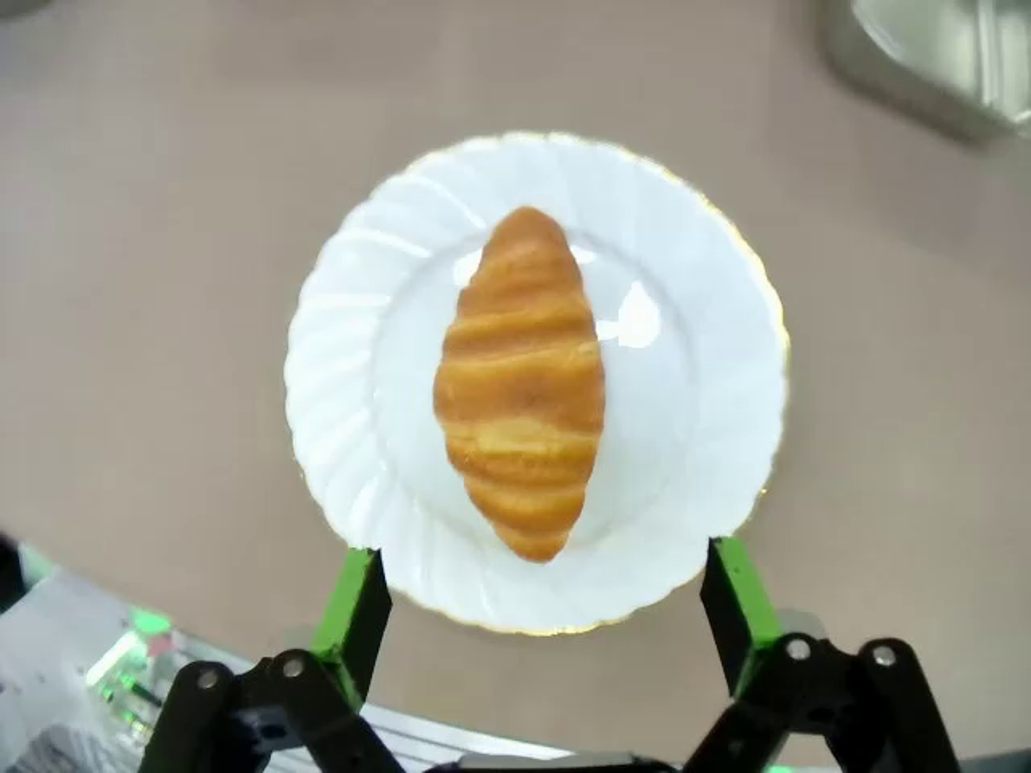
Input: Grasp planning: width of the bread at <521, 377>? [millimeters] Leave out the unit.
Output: 64
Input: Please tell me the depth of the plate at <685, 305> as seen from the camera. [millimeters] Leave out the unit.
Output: 238
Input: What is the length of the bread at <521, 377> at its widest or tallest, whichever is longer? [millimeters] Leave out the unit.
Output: 126
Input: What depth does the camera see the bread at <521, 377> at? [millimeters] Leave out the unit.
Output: 214
